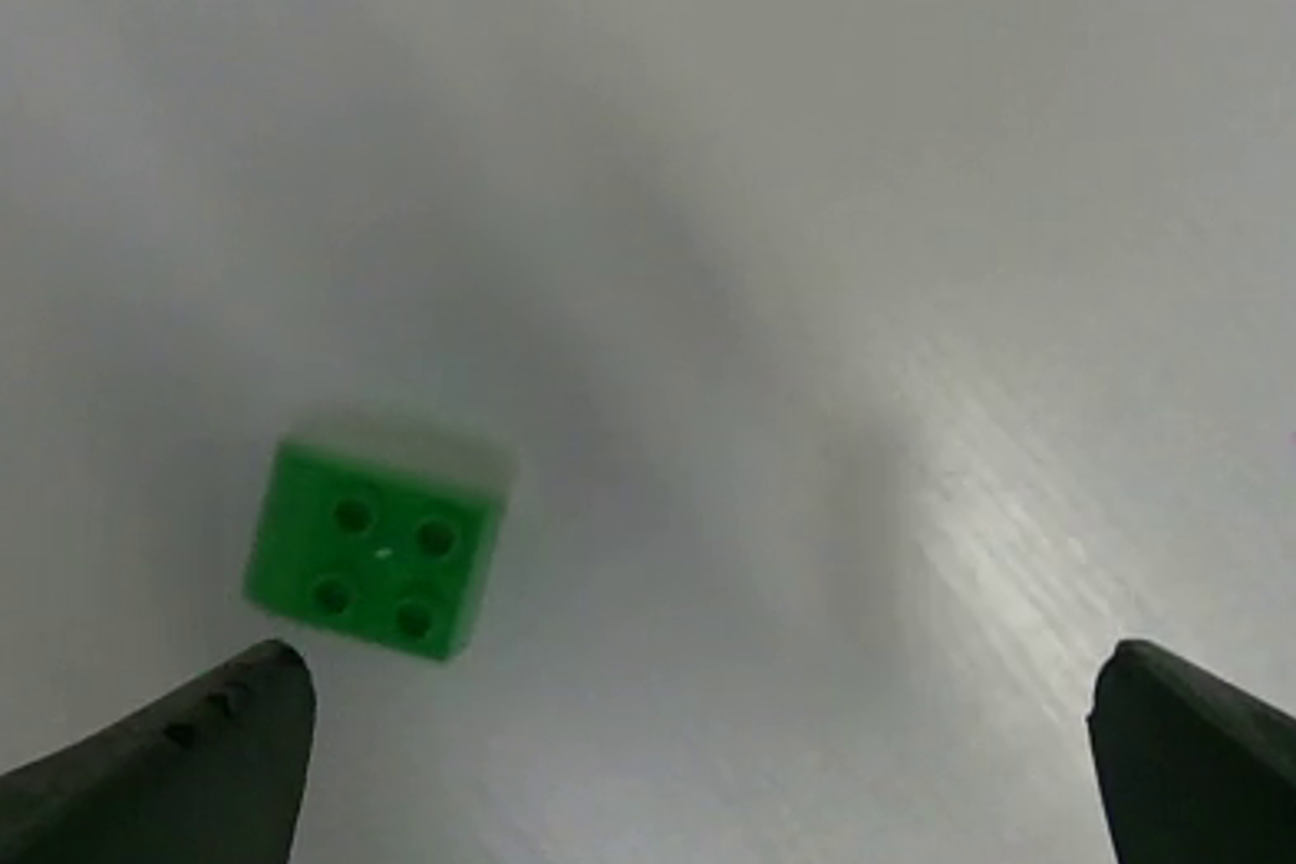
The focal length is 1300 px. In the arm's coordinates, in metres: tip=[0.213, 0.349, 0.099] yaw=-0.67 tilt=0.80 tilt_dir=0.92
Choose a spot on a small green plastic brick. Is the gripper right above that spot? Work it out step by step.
Small green plastic brick: pixel (374, 549)
Going straight down, the gripper lands at: (719, 561)
Gap right in the image ≈ -0.067 m
Gap up in the image ≈ 0.003 m
Image right, in the arm's axes = (cos(yaw), sin(yaw)) = (cos(-0.67), sin(-0.67)) = (0.784, -0.621)
Image up, in the arm's axes = (-sin(yaw), cos(yaw)) = (0.621, 0.784)
Move = gap right * image right + gap up * image up = -0.067 * (0.784, -0.621) + 0.003 * (0.621, 0.784) = (-0.051, 0.044) m
Goal = tip + move = (0.213, 0.349) + (-0.051, 0.044) = (0.162, 0.393) m
Length of the move = sqrt((-0.051)^2 + 0.044^2) = 0.067 m
Lined up (within 0.02 m)? 0.067 >= 0.02, so no
